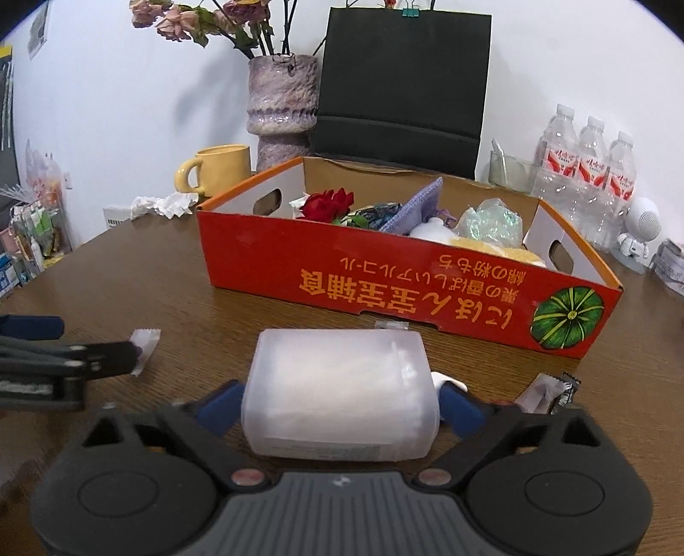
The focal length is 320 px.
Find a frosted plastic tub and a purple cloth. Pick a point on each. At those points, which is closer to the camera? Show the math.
Frosted plastic tub: pixel (340, 395), depth: about 12.9 cm
Purple cloth: pixel (417, 207), depth: about 25.2 cm
Comparison: 12.9 < 25.2
Closer to the camera: frosted plastic tub
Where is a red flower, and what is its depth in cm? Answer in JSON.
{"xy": [326, 206], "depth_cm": 25.2}
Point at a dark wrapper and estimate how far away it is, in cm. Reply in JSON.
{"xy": [567, 391], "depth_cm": 17.0}
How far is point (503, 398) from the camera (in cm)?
17.7
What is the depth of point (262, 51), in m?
0.38
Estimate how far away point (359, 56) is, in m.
0.36
